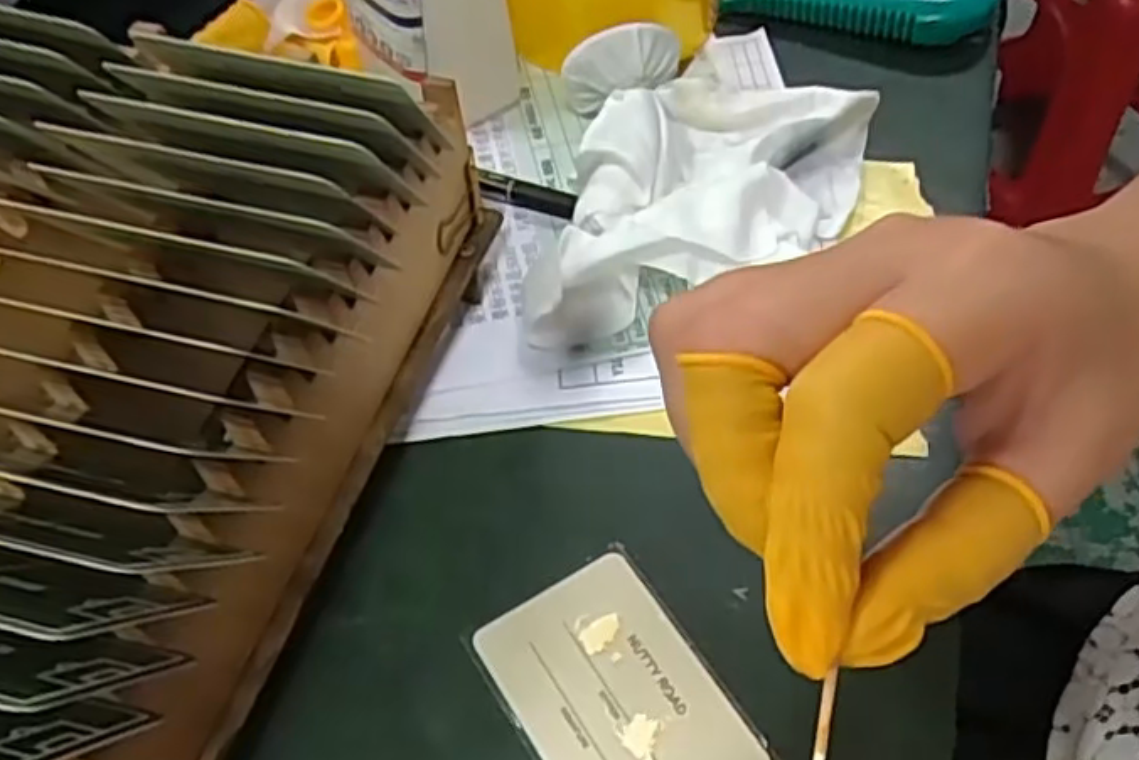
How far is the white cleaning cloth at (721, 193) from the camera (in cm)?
38.0
